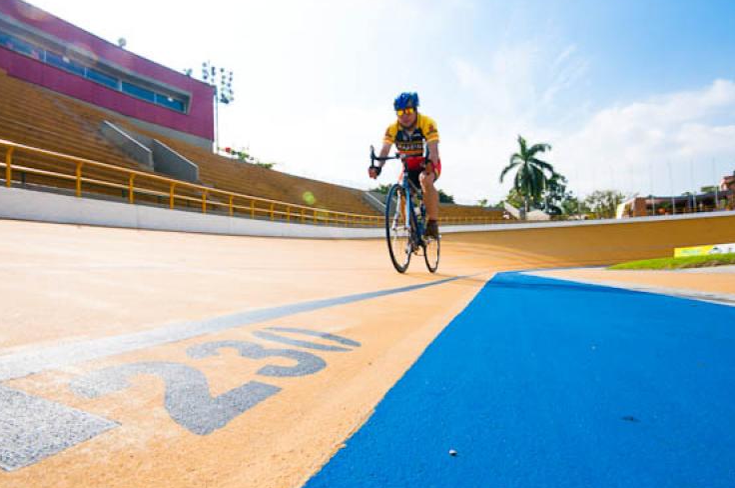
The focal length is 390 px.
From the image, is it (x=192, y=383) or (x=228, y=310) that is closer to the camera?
(x=192, y=383)

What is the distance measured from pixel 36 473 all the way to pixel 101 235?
7584 mm

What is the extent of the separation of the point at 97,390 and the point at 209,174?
2547cm

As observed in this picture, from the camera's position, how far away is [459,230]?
36.4 meters

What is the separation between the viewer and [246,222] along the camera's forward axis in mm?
16286

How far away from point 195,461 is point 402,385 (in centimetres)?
68

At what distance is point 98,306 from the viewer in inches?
82.1

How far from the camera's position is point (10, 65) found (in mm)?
22735

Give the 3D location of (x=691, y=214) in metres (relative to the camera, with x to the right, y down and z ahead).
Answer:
(29.71, -2.68, 36.27)

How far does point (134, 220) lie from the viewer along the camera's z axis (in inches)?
428

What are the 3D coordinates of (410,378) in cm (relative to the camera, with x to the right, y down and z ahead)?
(15, 47, 135)

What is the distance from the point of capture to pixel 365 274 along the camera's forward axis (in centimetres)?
568

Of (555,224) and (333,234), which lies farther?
(555,224)

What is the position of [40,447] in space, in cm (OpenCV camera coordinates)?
(-66, 41, 77)

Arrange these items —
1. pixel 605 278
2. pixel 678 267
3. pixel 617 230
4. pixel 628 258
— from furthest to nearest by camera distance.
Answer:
pixel 617 230, pixel 628 258, pixel 678 267, pixel 605 278

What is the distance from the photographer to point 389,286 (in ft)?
14.2

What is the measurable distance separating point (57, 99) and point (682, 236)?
46.0 metres

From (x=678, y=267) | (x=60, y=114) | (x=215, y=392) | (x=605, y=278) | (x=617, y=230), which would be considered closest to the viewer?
(x=215, y=392)

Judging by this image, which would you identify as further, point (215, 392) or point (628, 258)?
point (628, 258)

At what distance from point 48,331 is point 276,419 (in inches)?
47.6

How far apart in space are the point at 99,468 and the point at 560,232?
3814 cm

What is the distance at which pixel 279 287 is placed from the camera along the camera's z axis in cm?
351

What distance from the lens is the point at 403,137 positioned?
5.27 metres
